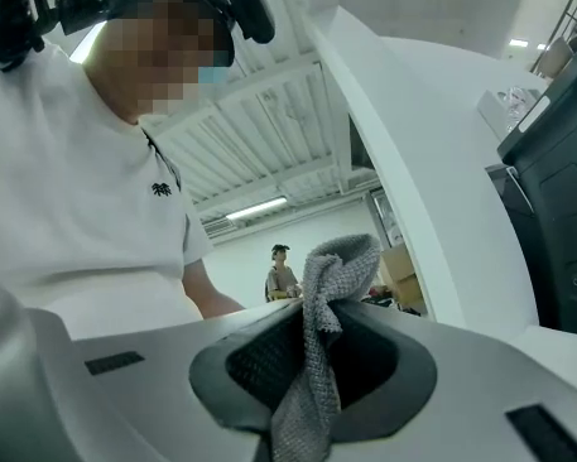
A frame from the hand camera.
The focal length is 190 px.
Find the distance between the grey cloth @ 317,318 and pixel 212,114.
6.8 ft

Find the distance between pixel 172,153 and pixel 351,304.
9.1 ft

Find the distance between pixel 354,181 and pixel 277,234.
6.0 ft

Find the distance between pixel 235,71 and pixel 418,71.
6.2 ft

